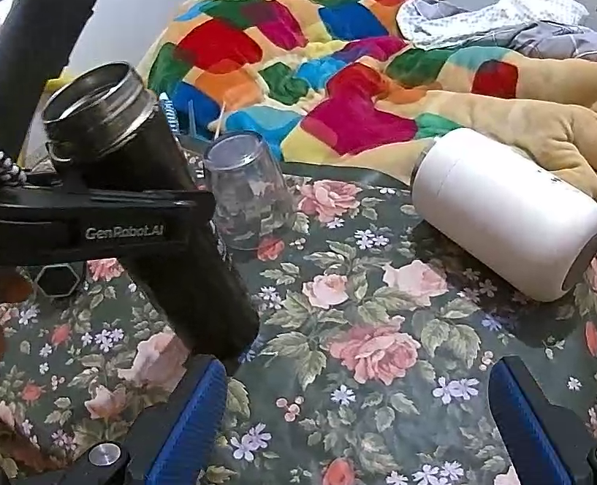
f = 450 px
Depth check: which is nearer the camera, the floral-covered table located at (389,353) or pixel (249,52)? Pretty sure it's the floral-covered table located at (389,353).
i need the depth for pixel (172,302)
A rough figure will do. Looks like 0.27 m.
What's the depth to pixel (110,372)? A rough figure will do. Looks like 0.33 m.
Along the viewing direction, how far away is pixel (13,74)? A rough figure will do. I'd estimate 0.12 m.
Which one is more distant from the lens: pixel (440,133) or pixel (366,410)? That would be pixel (440,133).
